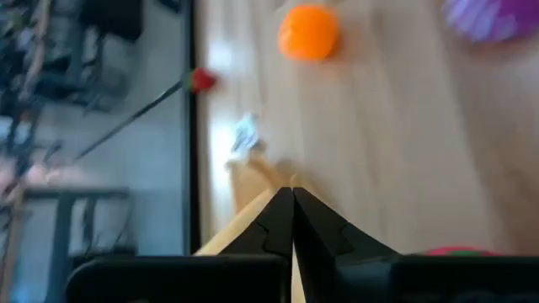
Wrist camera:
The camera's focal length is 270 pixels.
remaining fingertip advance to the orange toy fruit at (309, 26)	17 centimeters
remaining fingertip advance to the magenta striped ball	8 centimeters
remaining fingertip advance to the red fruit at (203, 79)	31 centimeters
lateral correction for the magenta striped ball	Right
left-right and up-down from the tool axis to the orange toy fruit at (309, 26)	2 centimeters right, 8 centimeters up
